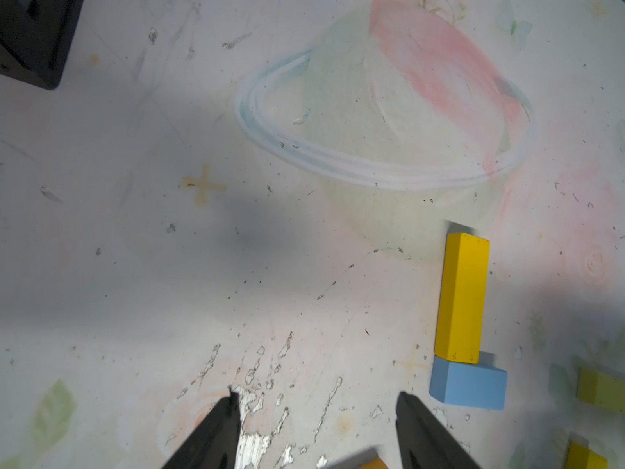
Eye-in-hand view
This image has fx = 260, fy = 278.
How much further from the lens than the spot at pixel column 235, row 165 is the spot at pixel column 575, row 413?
Approximately 7.1 centimetres.
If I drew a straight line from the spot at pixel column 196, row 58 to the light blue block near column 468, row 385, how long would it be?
Approximately 27.6 centimetres.
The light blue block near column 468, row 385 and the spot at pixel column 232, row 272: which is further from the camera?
The light blue block near column 468, row 385.
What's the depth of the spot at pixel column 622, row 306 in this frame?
Approximately 27.3 centimetres.
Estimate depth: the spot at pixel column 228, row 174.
Approximately 16.6 centimetres.
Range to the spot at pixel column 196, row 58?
Approximately 16.6 centimetres.
